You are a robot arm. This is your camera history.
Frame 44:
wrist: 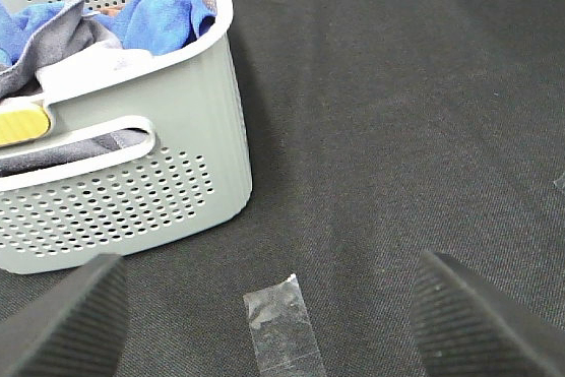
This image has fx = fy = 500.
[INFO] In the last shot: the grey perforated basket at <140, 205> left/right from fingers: Left 9.4 cm
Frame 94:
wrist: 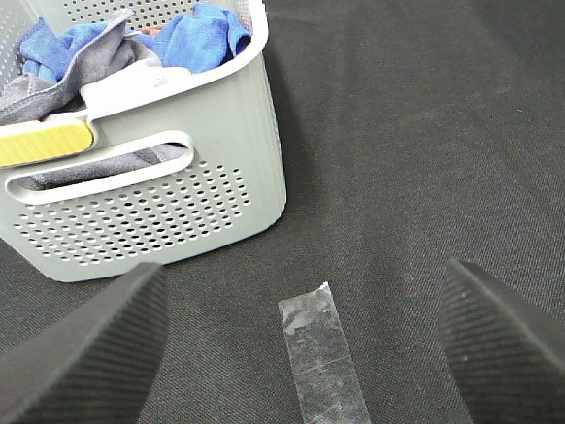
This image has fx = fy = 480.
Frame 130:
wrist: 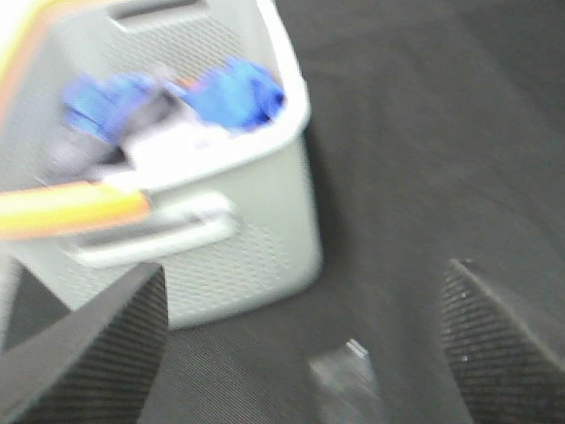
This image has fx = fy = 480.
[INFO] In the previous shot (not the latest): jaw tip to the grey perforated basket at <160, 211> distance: 26.8 cm
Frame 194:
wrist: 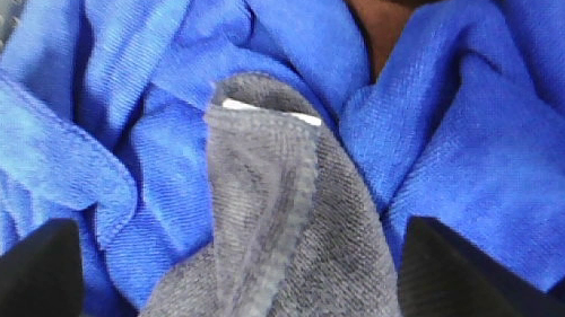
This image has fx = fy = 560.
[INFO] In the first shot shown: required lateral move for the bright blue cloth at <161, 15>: Left
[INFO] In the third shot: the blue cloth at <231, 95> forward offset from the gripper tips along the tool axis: 42.5 cm
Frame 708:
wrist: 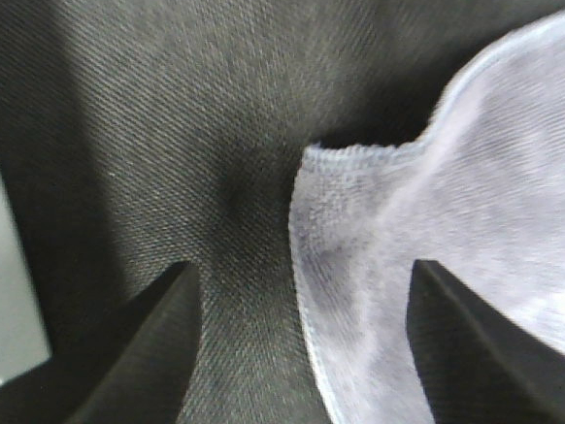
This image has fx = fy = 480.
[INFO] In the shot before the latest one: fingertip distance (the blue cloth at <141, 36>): 10.9 cm
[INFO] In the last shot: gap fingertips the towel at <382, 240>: 4.1 cm
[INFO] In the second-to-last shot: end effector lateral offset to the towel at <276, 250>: Right 0.9 cm
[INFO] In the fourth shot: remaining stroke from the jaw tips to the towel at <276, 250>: 1.0 cm
